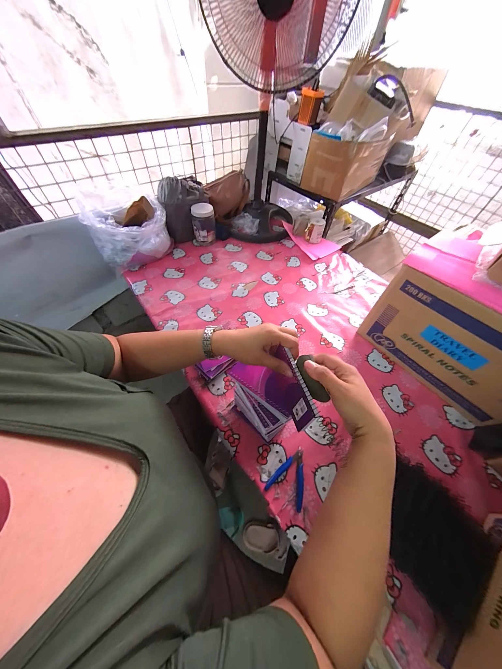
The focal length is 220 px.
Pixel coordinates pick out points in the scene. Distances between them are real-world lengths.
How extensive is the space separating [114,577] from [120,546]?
0.016 m

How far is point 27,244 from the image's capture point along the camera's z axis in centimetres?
80.0

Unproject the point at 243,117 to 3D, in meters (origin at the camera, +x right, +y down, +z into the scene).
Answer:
(-0.034, -1.004, 1.011)

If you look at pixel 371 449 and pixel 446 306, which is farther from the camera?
pixel 446 306

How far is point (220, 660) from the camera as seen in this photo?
154mm

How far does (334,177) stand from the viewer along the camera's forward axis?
3.209 feet

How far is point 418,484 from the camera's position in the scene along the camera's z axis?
17.66 inches

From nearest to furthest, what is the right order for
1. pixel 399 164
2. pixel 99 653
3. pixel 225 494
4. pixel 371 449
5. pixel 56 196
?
pixel 99 653 < pixel 371 449 < pixel 56 196 < pixel 225 494 < pixel 399 164

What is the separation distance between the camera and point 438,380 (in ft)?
2.029

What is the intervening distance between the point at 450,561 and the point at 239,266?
99.1 cm

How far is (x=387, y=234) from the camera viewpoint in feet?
5.245

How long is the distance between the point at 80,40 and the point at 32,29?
18.1 cm

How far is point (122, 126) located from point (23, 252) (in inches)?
22.72

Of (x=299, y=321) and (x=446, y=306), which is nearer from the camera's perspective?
(x=446, y=306)

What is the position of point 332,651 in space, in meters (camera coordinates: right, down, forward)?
(0.072, 0.282, 0.194)

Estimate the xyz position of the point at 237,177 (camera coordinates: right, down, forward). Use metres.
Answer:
(-0.065, -0.766, 1.069)

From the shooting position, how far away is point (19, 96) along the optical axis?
3.364 feet

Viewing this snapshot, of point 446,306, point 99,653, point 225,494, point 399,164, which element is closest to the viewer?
point 99,653

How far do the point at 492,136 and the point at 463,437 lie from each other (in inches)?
59.14

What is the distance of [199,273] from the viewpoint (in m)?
0.923

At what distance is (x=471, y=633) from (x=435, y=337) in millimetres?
526

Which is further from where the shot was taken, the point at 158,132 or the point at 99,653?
the point at 158,132

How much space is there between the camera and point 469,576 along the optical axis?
0.365 m
